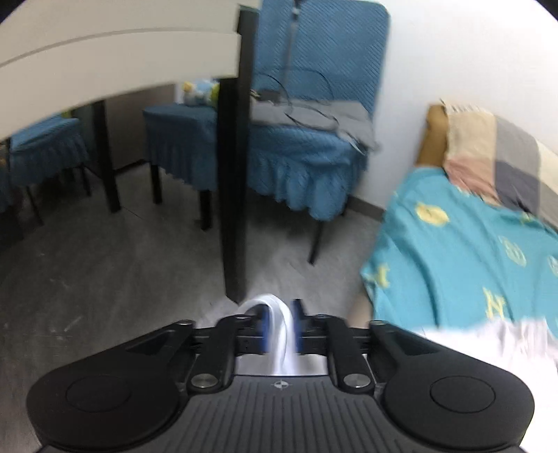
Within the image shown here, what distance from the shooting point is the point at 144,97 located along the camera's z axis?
1.031 meters

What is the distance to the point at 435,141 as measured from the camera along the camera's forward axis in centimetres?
66.0

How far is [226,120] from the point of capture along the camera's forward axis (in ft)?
1.326

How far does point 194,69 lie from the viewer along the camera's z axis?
0.276 metres

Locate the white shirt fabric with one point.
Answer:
[279,324]

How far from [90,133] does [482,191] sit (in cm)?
149.2

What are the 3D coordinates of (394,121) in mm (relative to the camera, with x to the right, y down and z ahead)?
(425, -457, 835)

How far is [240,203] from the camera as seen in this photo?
0.526m

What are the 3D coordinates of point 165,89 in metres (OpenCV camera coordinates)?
(-0.612, -0.811, 1.097)

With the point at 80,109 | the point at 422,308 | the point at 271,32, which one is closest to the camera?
the point at 422,308

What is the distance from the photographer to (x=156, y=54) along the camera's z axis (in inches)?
8.52

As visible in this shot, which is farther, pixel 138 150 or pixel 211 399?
pixel 138 150

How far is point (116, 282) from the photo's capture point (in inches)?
27.86

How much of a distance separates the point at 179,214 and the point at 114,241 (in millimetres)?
289

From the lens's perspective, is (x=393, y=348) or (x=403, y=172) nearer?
(x=393, y=348)

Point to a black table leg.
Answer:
(234, 188)

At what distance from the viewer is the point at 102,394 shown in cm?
4.5

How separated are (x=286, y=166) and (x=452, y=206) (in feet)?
1.458

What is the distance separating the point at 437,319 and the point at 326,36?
38.77 inches
